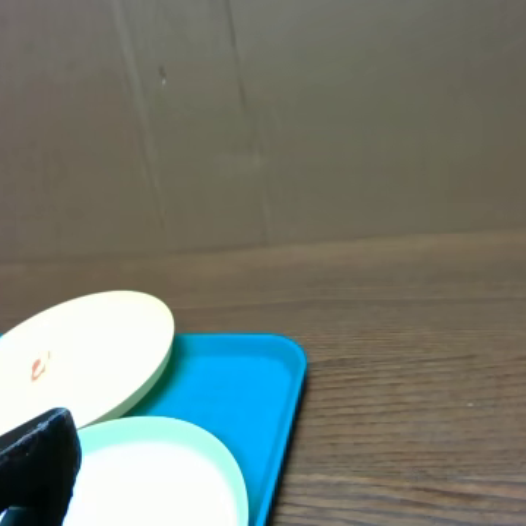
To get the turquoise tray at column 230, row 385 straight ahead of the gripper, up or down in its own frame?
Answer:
In the gripper frame, the vertical direction toward the turquoise tray at column 230, row 385 is down.
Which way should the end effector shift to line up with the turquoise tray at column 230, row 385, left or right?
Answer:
Relative to my fingers, the turquoise tray at column 230, row 385 is on my left.
